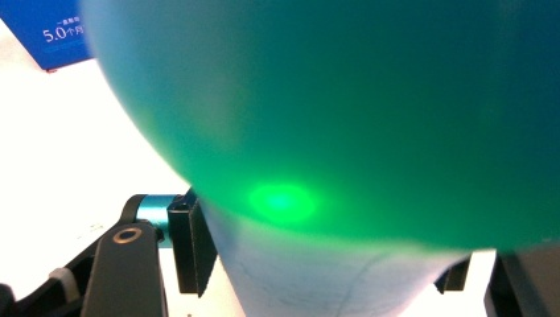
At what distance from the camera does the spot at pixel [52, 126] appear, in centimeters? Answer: 22.9 cm
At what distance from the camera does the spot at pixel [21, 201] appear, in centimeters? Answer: 18.8 cm
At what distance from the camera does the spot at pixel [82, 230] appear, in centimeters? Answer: 17.6 cm
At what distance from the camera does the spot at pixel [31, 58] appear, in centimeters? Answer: 28.5 cm
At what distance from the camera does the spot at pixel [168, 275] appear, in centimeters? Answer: 15.8 cm
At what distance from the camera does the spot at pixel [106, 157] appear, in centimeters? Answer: 20.9 cm
